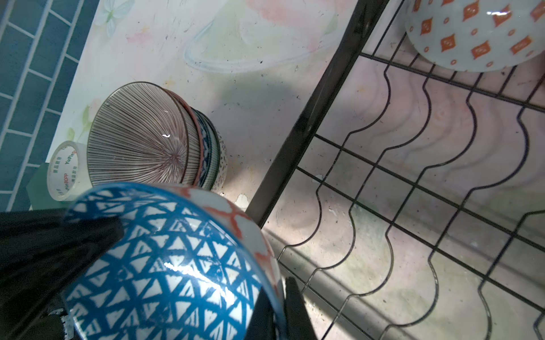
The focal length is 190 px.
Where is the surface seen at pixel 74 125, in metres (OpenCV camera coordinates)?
(-0.421, -0.103, 0.399)

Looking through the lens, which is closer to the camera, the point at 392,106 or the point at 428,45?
the point at 428,45

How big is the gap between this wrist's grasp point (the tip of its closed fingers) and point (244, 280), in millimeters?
33

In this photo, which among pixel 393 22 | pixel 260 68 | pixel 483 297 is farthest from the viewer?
pixel 260 68

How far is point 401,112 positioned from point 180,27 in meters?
0.37

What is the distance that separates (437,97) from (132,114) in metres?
0.30

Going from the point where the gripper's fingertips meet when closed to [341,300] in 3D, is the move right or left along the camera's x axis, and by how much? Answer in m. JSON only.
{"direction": "right", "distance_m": 0.066}

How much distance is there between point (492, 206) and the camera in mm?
163

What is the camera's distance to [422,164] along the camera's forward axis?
0.599 ft

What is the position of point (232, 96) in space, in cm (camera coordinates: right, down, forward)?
(-6.5, -10.9, 27.5)

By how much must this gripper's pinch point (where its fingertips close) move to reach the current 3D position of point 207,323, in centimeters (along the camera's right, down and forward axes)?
(-4.4, 3.7, 2.9)

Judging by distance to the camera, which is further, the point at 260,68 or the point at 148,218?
the point at 260,68

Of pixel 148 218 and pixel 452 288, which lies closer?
pixel 148 218

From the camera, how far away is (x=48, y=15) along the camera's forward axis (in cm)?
41.3

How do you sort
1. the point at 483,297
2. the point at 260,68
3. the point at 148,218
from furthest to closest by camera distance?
the point at 260,68, the point at 483,297, the point at 148,218

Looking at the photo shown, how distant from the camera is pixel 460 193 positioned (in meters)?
0.17

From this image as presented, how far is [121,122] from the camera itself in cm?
19.3

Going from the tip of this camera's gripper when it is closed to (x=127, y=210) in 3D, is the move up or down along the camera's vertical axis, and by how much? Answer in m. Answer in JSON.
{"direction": "up", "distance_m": 0.034}

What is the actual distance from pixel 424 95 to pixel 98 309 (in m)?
0.30

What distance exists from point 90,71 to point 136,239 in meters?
0.48

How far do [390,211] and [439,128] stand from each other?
0.09 m

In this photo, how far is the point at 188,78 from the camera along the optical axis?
0.31m

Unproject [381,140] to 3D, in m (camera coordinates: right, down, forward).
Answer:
(0.106, -0.036, 0.197)

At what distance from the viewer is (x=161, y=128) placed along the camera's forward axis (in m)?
0.21

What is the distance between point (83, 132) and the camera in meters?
0.38

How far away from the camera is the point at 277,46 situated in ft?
0.86

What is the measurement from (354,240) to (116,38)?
0.55 metres
